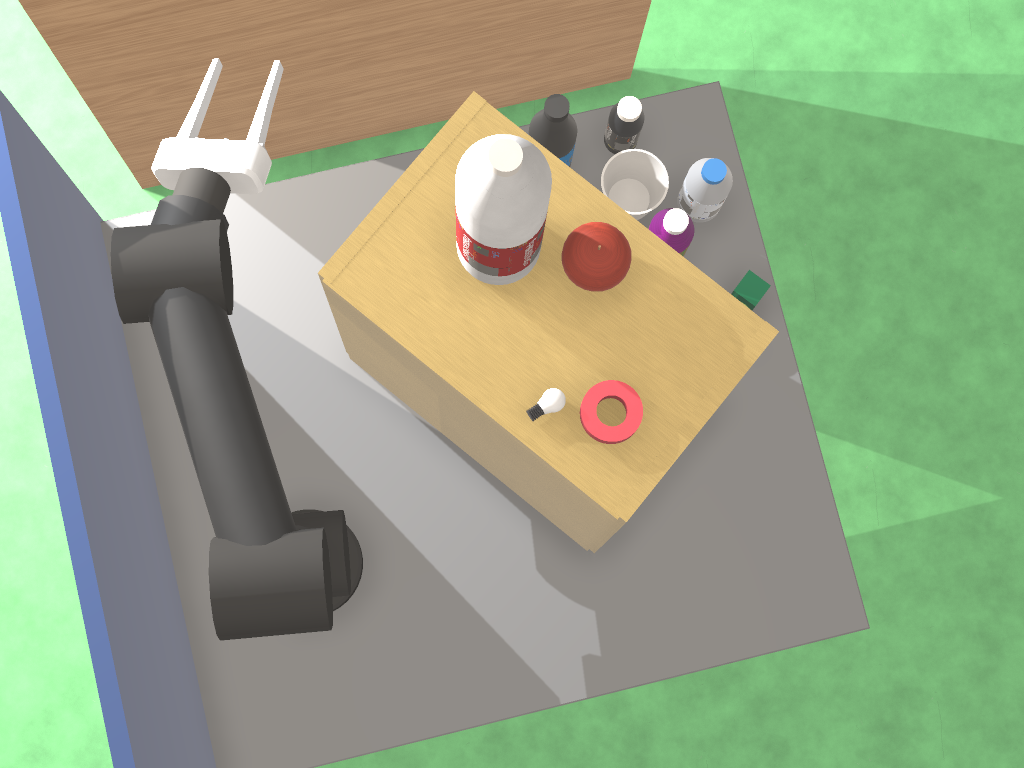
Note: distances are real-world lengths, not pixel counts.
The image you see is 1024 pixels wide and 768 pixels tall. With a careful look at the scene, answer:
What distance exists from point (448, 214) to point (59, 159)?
138.3 cm

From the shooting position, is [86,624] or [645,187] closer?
[86,624]

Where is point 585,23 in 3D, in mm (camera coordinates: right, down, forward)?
(115, -562, 2710)

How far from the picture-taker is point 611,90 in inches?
119.14

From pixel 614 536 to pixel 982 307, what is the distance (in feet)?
3.543

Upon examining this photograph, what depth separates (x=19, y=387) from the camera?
9.551 ft

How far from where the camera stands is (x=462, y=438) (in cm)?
210.9

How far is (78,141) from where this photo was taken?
2.985m

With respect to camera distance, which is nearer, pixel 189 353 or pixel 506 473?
pixel 189 353

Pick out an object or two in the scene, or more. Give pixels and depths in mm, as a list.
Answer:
- bulb (547,403): 1758 mm

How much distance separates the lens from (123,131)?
8.795ft

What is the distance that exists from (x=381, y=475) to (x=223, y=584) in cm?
56.2

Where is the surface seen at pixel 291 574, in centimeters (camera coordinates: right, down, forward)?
(-21.1, 18.3, 166.5)

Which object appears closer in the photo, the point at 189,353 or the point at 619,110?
the point at 189,353

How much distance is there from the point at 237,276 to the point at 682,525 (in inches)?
25.80

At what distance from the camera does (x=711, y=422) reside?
7.317 ft

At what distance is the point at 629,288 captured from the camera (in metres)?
1.803

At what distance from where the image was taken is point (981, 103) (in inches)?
119.69
